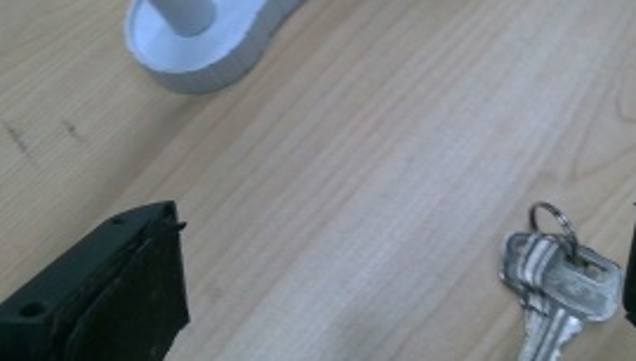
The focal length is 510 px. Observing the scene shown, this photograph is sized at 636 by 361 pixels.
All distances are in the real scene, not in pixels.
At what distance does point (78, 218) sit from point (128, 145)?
0.035 metres

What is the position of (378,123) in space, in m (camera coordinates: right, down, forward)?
(0.023, -0.022, 0.196)

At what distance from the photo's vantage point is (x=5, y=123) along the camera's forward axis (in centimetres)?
23.6

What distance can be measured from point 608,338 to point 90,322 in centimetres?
15.1

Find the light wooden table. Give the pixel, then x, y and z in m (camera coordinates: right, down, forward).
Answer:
(359,147), at (0.016, -0.012, 0.194)

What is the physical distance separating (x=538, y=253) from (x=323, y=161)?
8.3cm

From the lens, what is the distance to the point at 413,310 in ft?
0.558

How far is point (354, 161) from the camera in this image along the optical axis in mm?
193

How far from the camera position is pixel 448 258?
0.568 ft

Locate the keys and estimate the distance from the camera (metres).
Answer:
[554,300], 0.152 metres

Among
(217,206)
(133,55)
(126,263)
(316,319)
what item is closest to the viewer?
(126,263)

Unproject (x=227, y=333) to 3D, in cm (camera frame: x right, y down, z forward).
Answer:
(-3.2, 5.4, 18.1)

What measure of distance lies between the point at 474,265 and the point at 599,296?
0.129ft

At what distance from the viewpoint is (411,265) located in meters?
0.175

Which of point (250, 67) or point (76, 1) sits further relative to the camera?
point (76, 1)

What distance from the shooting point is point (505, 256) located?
168 millimetres

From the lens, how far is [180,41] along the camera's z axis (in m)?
0.214

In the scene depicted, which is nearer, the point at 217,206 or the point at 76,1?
the point at 217,206

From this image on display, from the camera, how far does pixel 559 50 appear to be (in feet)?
0.622
